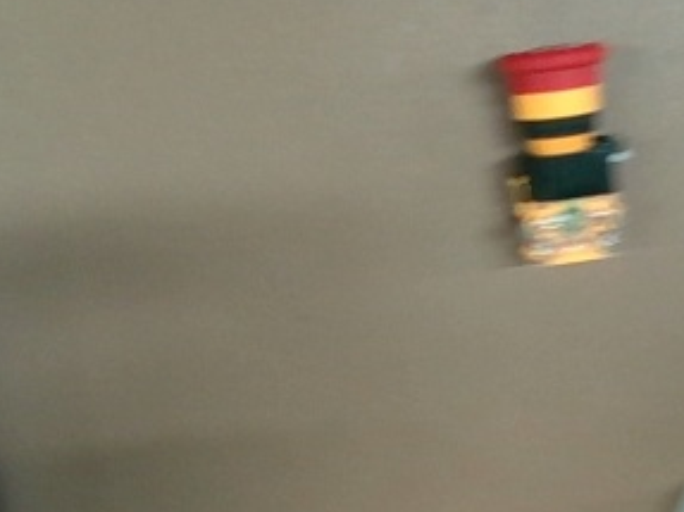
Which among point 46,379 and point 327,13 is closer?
point 327,13

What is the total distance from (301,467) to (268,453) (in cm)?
1.5

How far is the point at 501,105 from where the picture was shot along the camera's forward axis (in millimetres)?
347

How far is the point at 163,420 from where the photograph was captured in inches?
14.53

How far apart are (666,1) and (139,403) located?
254 millimetres

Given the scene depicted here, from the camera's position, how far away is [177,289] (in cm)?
36.1

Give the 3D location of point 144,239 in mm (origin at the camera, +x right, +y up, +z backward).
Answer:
(-73, 6, -358)

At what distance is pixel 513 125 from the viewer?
0.348 metres

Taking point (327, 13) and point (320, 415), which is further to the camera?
point (320, 415)

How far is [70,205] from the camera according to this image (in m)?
0.357

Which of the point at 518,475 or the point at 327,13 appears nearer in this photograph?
the point at 327,13

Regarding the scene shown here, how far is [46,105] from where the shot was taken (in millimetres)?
352

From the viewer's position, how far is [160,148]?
13.91 inches

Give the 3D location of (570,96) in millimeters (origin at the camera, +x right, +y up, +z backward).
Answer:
(80, 55, -318)

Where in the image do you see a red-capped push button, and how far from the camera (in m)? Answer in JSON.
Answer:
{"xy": [558, 160], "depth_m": 0.323}

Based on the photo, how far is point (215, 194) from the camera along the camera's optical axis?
35.5 centimetres

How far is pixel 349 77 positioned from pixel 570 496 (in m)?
0.191
